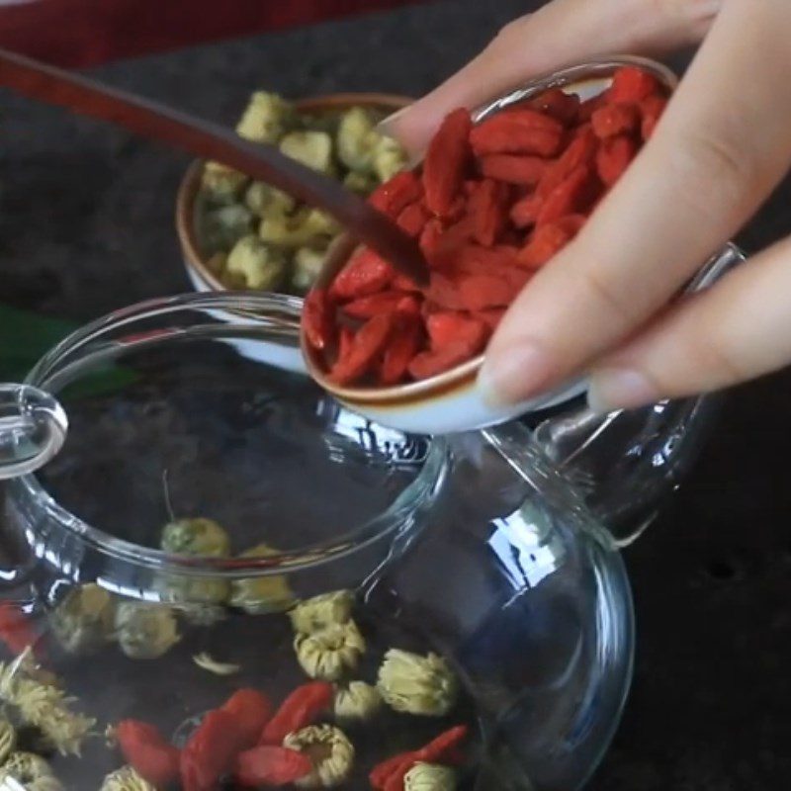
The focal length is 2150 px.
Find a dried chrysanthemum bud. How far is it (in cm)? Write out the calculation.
Location: (417, 683)
Opposite edges: (379, 668), (456, 697)
Apparent span = sqrt((456 - 379)^2 + (697 - 668)^2) = 82 px
Physical span: about 1.5 cm
Distance from the camera = focal length * physical span / apparent span = 2150 * 1.5 / 82 = 39.3 cm
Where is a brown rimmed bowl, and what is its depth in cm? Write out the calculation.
Location: (196, 172)
Opposite edges: (182, 245), (384, 93)
Apparent span = sqrt((384 - 182)^2 + (245 - 93)^2) = 253 px
Physical span: about 5.8 cm
Distance from the camera = focal length * physical span / apparent span = 2150 * 5.8 / 253 = 49.3 cm
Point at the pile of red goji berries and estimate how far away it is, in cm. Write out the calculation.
Location: (478, 229)
Opposite edges: (329, 372), (644, 72)
Apparent span = sqrt((644 - 329)^2 + (372 - 72)^2) = 435 px
Physical span: about 7.5 cm
Distance from the camera = focal length * physical span / apparent span = 2150 * 7.5 / 435 = 37.1 cm
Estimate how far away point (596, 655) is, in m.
0.400
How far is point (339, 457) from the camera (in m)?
0.423
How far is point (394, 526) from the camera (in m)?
0.369
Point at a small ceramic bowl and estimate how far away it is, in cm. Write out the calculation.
Location: (460, 383)
Opposite edges: (406, 430), (608, 59)
Apparent span = sqrt((608 - 406)^2 + (430 - 59)^2) = 422 px
Physical span: about 7.1 cm
Distance from the camera = focal length * physical span / apparent span = 2150 * 7.1 / 422 = 36.2 cm
